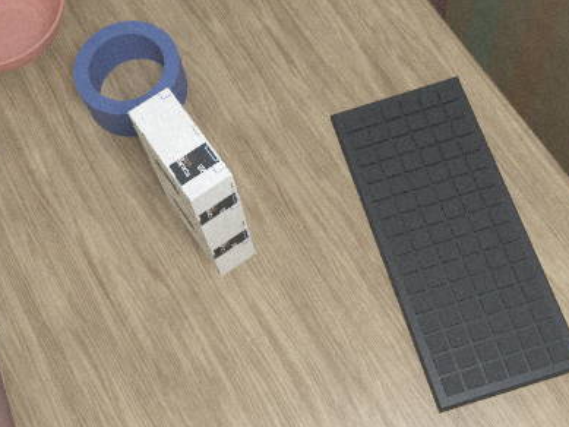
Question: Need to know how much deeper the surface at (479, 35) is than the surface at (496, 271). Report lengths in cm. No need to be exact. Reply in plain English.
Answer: The extra depth of the surface at (479, 35) over the surface at (496, 271) is 94 cm.

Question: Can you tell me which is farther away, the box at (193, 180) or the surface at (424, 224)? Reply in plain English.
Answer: Checking the box at (193, 180) against the surface at (424, 224), the farther from the camera turns out to be the surface at (424, 224).

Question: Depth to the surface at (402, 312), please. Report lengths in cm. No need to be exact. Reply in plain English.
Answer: The surface at (402, 312) is at a depth of 87 cm.

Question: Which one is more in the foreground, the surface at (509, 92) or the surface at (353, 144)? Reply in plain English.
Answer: The nearer to the camera, of the surface at (509, 92) and the surface at (353, 144), is the surface at (353, 144).

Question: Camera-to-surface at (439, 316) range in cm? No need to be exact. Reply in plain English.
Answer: In this image, the depth of the surface at (439, 316) is roughly 86 cm.

